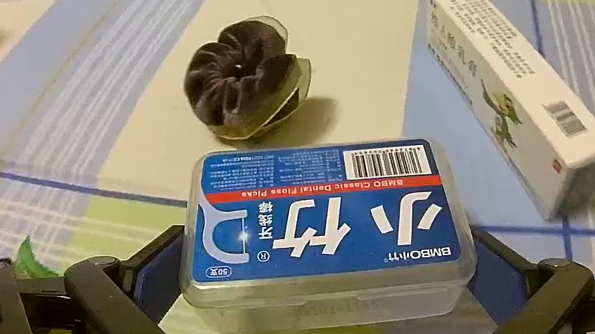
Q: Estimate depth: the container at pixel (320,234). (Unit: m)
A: 0.126 m
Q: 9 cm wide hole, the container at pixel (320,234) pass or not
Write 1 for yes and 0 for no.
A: 1
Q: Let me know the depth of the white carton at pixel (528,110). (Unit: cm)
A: 19.3 cm
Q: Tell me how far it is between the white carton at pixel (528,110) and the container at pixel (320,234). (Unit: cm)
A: 11.1 cm
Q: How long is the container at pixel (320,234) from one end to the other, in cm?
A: 7.4 cm
